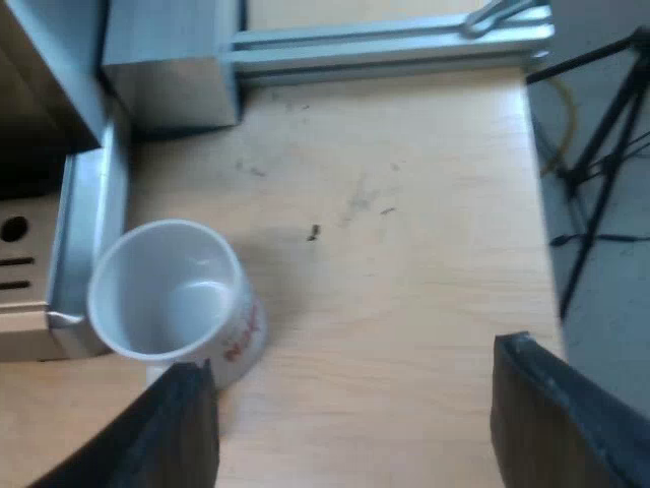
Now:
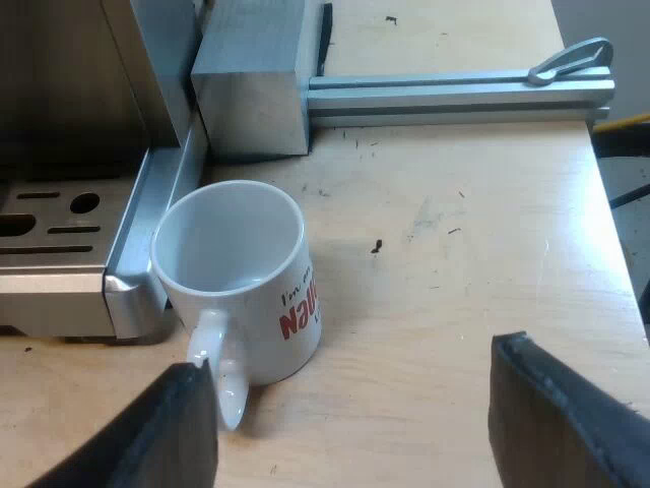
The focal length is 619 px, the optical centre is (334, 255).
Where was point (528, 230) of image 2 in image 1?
[459, 206]
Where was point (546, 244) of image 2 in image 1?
[476, 222]
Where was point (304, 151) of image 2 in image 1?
[234, 122]
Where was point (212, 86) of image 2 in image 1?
[127, 72]
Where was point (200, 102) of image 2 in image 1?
[116, 87]
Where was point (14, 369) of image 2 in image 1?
out of view
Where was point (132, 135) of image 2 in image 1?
[49, 140]
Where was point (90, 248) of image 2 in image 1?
[28, 283]
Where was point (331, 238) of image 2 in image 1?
[269, 225]
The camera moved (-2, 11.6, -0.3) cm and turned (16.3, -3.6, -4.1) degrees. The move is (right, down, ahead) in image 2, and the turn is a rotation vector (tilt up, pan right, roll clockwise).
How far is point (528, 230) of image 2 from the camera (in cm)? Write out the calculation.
In image 1: (459, 206)
Lens distortion: small
Without the rotation = (459, 206) rotated by (-16.3, 3.6, 4.1) degrees = (500, 396)
Parallax in y = 396 - 230 = 166 px
Pixels from centre = 396 - 255 = 141 px
Depth = (focal length · move down - pixels from centre · move ahead) / parallax = (619 · 11.6 - 141 · (-0.3)) / 166 = (7180.4 - (-42.3)) / 166 = 7222.7 / 166 = 43.5 cm
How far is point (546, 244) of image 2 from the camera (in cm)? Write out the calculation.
In image 1: (476, 222)
Lens distortion: small
Without the rotation = (476, 222) rotated by (-16.3, 3.6, 4.1) degrees = (518, 414)
Parallax in y = 414 - 244 = 170 px
Pixels from centre = 414 - 255 = 159 px
Depth = (focal length · move down - pixels from centre · move ahead) / parallax = (619 · 11.6 - 159 · (-0.3)) / 170 = (7180.4 - (-47.7)) / 170 = 7228.1 / 170 = 42.5 cm
